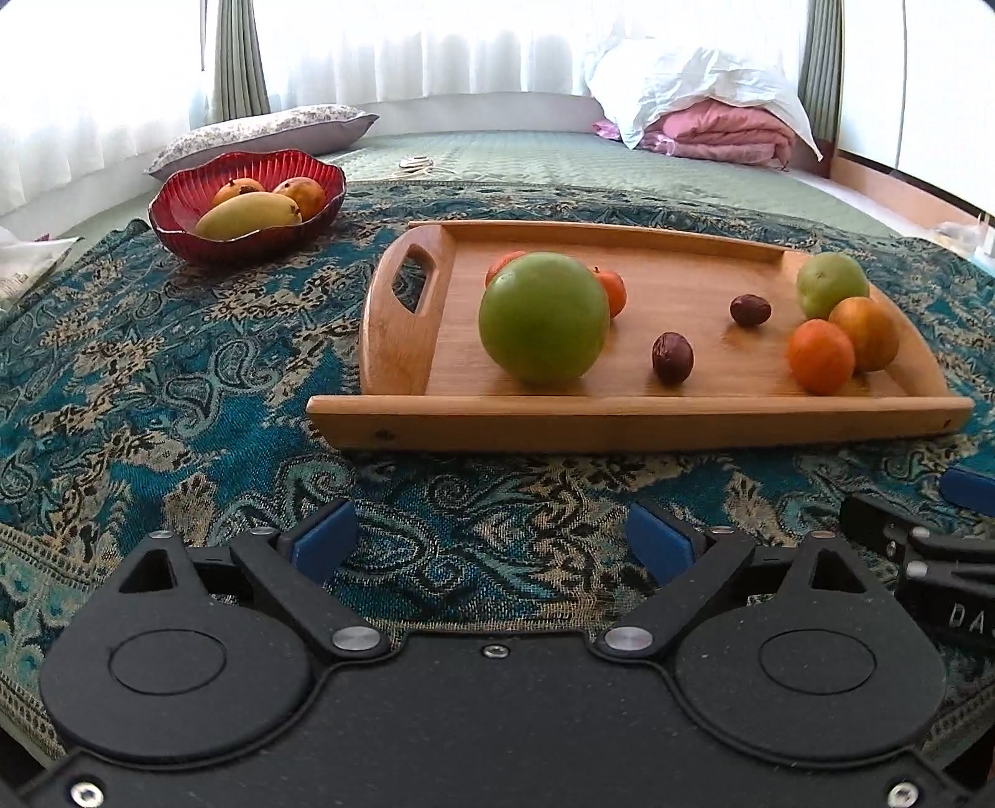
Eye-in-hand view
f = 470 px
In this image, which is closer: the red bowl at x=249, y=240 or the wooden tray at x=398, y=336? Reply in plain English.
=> Of the red bowl at x=249, y=240 and the wooden tray at x=398, y=336, the lower depth value goes to the wooden tray.
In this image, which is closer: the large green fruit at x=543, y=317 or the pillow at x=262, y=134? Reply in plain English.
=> Of the large green fruit at x=543, y=317 and the pillow at x=262, y=134, the lower depth value goes to the large green fruit.
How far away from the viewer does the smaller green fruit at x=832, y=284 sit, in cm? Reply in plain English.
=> The smaller green fruit at x=832, y=284 lies at roughly 24.1 centimeters from the camera.
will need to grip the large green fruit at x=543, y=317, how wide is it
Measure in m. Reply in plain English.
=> A gripper closing on the large green fruit at x=543, y=317 needs an opening of about 0.055 meters.
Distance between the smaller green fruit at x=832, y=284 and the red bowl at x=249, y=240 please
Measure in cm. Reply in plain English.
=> The direct distance between the smaller green fruit at x=832, y=284 and the red bowl at x=249, y=240 works out to 45.6 centimeters.
